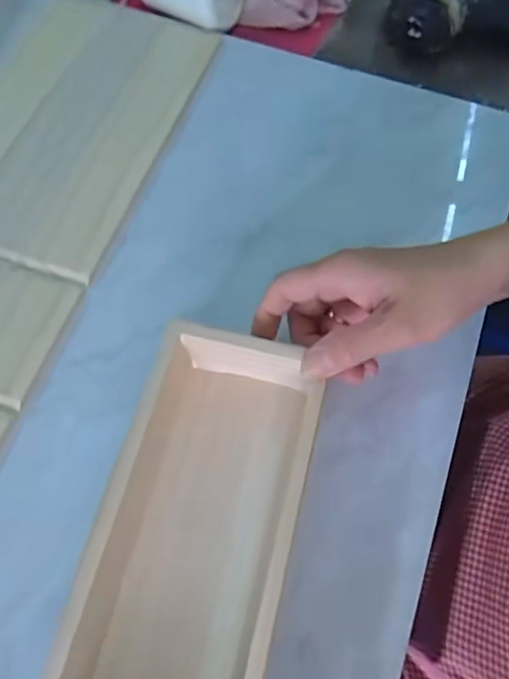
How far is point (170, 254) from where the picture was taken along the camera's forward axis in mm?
419

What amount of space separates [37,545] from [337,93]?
420 millimetres

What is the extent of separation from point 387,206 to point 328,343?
0.596ft

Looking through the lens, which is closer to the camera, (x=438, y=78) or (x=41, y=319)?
(x=41, y=319)

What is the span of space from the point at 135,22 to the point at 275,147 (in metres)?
0.19

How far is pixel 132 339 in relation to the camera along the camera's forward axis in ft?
1.31

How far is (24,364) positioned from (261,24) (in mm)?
399

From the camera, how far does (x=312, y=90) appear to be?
479mm

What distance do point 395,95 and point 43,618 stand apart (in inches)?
18.69

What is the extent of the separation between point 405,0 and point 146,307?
1.155 ft

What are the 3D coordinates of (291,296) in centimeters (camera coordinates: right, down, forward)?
(2.4, -2.7, 33.2)

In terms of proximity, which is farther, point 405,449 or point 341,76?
point 341,76

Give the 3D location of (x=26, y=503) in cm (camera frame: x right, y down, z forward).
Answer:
(-13.9, 10.0, 36.1)

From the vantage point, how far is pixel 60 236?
43.0cm

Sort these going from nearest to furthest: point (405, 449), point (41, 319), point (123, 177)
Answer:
1. point (405, 449)
2. point (41, 319)
3. point (123, 177)

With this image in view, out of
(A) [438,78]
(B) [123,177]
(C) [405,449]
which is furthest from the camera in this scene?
(A) [438,78]

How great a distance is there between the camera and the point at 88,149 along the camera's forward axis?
45.5 centimetres

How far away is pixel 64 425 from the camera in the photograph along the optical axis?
376 millimetres

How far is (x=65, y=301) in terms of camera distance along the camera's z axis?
412 millimetres

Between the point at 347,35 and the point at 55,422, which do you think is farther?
the point at 347,35

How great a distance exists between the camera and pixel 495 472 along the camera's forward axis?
35.9cm

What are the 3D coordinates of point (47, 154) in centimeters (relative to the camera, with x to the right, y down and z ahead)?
(-16.5, -15.2, 45.4)

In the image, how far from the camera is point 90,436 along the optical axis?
1.221ft
